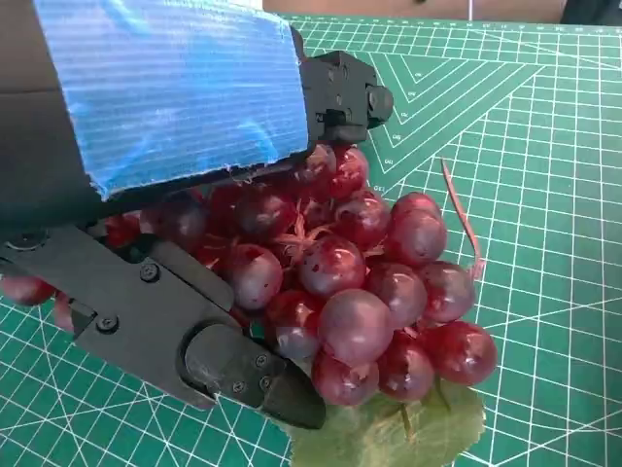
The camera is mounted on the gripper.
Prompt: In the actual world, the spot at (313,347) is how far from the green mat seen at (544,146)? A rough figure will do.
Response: 0.14m

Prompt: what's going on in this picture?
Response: a black robot gripper with blue tape on it is reaching over a bunch of red grapes with a leaf on a green cutting mat.

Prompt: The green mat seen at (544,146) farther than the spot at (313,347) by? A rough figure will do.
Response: 0.07m

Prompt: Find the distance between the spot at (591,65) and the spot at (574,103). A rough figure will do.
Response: 0.03m

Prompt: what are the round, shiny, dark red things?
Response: grapes

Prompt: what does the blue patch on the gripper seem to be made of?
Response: blue tape

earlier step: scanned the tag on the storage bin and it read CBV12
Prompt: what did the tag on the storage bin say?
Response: the tag on the storage bin read CBV12.

